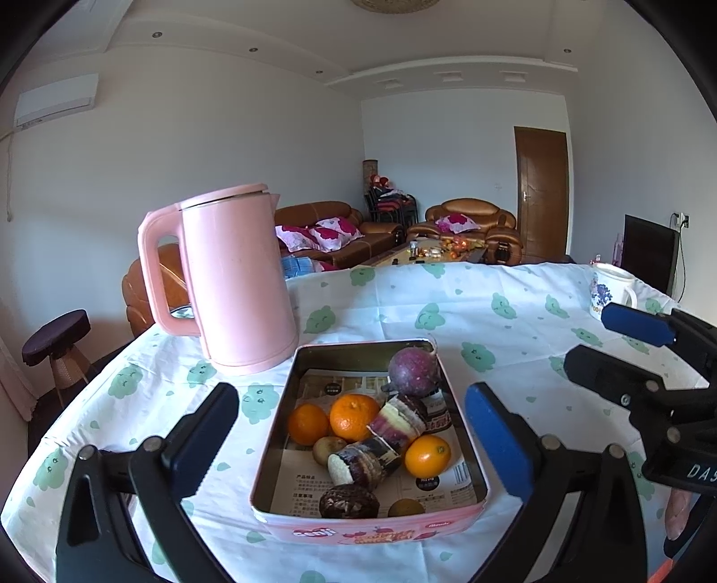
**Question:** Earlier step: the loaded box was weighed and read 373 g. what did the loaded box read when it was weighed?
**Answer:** 373 g

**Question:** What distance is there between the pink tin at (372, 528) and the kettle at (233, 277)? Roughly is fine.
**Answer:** Roughly 28 centimetres.

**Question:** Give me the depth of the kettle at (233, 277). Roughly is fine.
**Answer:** Roughly 29 centimetres.

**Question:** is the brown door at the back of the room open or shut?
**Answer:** The brown door is shut.

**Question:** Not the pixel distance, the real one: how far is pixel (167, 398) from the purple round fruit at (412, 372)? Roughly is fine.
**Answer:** Roughly 30 centimetres.

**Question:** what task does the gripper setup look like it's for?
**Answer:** It looks like picking up or sorting the fruit and other items in the box on the table.

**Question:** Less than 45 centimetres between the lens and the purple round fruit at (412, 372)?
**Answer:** Yes.

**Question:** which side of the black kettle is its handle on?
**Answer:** The kettle is pink; handle's on the left.

